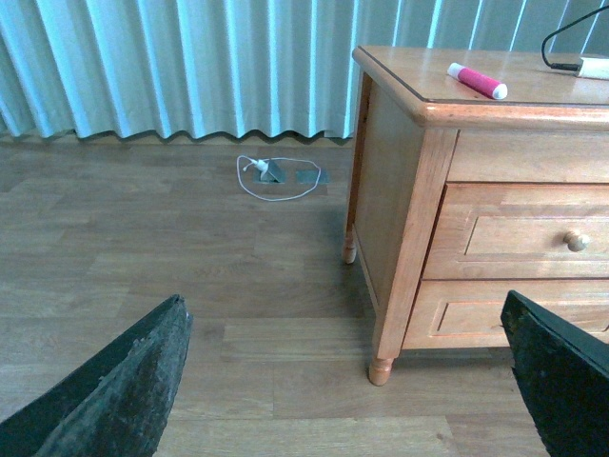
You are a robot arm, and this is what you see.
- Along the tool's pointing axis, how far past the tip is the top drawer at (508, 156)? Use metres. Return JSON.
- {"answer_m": 0.337}
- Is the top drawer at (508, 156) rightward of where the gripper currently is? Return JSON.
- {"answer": true}
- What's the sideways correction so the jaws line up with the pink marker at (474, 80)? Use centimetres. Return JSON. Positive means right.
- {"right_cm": 18.6}
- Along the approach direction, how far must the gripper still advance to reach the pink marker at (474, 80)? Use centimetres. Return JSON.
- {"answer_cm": 38.3}
